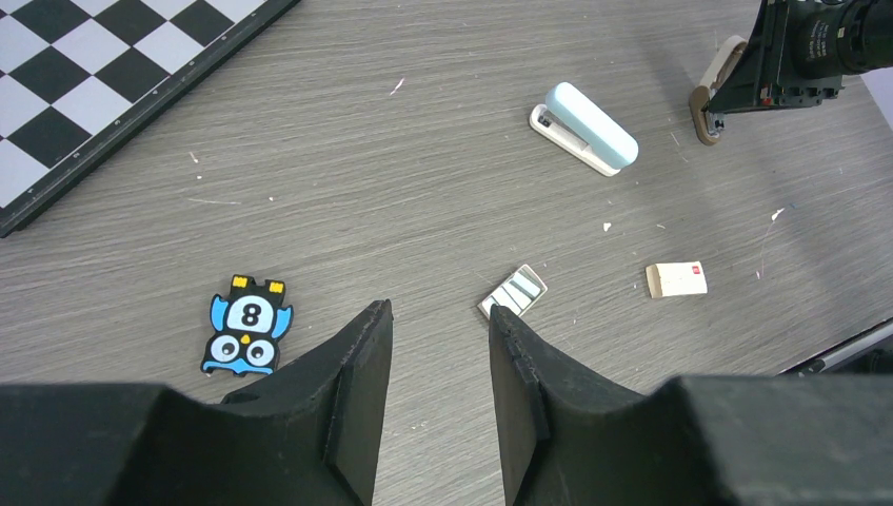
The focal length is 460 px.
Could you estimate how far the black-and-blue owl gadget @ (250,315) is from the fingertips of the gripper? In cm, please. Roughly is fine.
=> From the end effector fingertips to the black-and-blue owl gadget @ (250,315) it is 21 cm.
